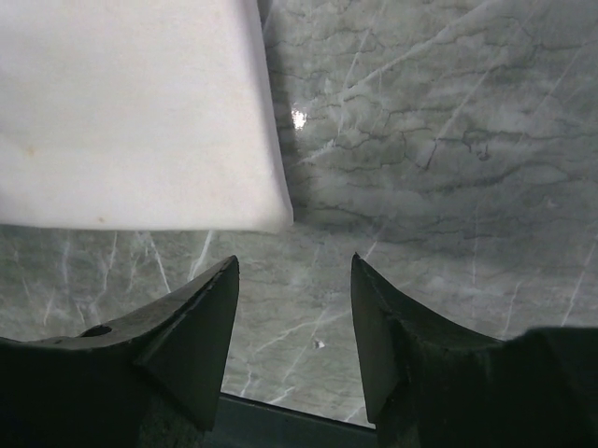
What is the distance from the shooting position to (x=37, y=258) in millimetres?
236

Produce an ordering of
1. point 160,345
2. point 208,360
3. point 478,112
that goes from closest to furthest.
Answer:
point 160,345 < point 208,360 < point 478,112

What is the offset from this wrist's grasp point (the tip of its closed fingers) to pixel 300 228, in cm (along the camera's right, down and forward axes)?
(0.2, -1.6, 2.4)

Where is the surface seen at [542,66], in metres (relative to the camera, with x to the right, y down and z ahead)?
(0.077, -0.051, 0.118)

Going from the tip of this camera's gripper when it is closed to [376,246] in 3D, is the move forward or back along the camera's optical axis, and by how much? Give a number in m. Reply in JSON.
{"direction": "forward", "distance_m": 0.020}

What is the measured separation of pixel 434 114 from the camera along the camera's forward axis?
5.25 inches

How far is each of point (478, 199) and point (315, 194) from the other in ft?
0.220

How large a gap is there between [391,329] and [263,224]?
89 mm

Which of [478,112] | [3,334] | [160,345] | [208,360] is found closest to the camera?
[160,345]

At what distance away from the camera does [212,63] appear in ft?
0.407

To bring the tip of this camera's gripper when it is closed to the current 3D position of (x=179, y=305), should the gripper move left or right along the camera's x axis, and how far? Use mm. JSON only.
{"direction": "left", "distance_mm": 27}

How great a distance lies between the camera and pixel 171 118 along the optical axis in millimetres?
139

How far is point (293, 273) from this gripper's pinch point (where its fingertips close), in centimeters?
4.1

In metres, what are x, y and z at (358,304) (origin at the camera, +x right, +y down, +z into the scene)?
(0.018, 0.028, 0.125)

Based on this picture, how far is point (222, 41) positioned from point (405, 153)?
0.078m

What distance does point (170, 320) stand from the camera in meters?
0.084

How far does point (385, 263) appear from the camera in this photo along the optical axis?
172 millimetres

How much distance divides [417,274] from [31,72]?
0.181 meters

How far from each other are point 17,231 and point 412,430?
0.258 meters

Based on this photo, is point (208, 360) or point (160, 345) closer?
point (160, 345)

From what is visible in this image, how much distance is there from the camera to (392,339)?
0.244 feet

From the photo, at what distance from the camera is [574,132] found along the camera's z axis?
4.93 inches

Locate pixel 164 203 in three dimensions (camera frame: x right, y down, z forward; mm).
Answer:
(-62, -8, 161)

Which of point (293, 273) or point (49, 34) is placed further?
point (293, 273)

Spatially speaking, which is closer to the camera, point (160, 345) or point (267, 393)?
point (160, 345)

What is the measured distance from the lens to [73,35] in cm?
13.0
